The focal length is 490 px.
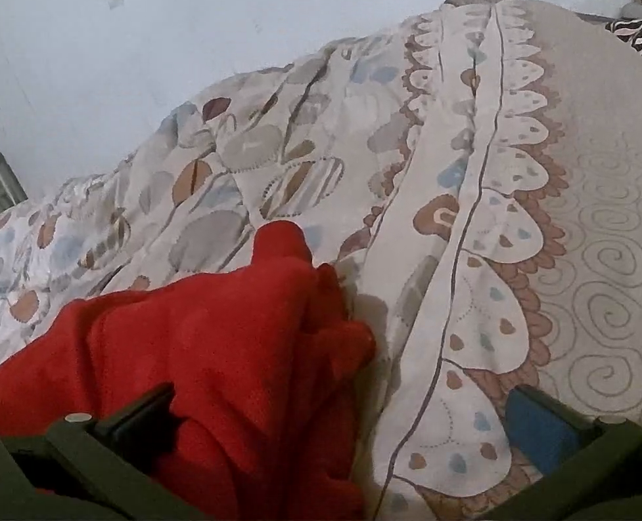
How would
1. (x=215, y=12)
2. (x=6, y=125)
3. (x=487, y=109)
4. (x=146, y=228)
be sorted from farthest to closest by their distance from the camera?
(x=6, y=125) > (x=215, y=12) > (x=146, y=228) > (x=487, y=109)

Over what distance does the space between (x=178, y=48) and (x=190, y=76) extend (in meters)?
0.10

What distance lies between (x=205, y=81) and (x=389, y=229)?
1370 millimetres

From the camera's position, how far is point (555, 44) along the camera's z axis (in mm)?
364

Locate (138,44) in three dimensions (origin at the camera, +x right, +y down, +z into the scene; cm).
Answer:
(-60.1, -70.5, 142.0)

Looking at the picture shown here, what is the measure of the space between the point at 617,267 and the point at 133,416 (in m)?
0.16

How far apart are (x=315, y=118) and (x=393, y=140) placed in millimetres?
138

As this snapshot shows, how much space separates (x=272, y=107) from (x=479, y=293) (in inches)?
17.14

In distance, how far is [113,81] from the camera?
150.2cm

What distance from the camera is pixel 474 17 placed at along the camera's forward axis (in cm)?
49.0

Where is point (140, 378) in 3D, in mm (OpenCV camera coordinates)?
(-57, 37, 144)

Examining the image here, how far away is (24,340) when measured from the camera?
0.50 metres

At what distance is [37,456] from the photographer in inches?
2.91

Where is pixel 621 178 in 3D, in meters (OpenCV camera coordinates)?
(0.140, -0.039, 0.197)

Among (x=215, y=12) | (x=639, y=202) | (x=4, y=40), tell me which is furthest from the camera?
(x=4, y=40)

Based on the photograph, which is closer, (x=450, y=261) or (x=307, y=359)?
(x=307, y=359)

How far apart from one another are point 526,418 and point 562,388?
19mm

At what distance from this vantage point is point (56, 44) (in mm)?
1468

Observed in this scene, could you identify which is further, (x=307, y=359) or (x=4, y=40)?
(x=4, y=40)

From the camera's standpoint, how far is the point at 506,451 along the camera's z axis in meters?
0.11

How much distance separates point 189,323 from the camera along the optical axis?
14.9cm

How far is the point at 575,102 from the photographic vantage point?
27.9 cm
